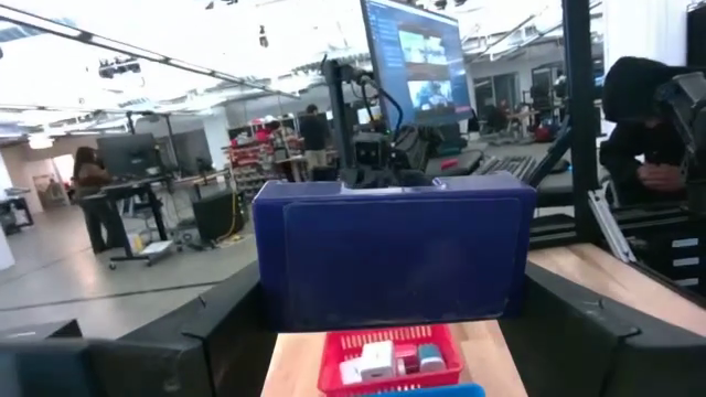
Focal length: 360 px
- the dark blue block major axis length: 63mm
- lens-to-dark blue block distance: 84mm
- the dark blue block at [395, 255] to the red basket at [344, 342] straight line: 424mm
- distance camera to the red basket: 471mm
